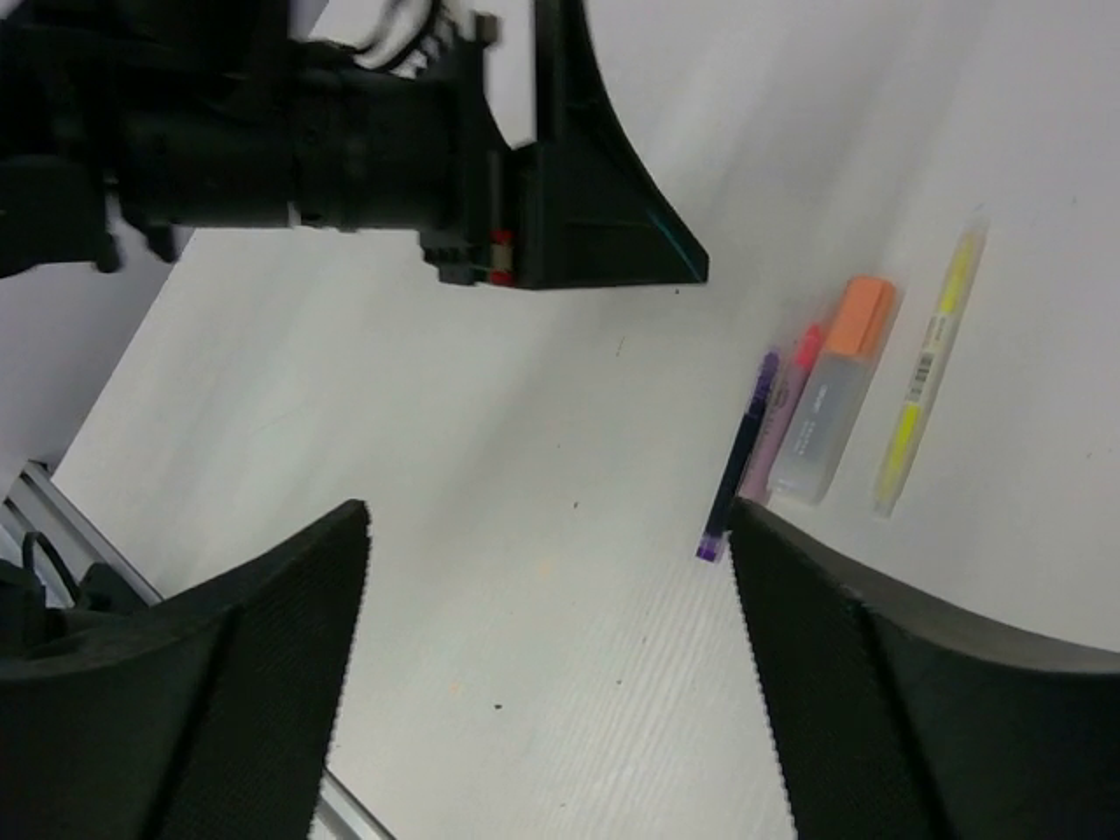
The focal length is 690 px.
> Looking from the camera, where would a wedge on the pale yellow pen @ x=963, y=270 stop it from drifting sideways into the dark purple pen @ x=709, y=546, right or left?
left
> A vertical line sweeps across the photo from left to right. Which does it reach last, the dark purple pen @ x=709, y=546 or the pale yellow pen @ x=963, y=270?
the pale yellow pen
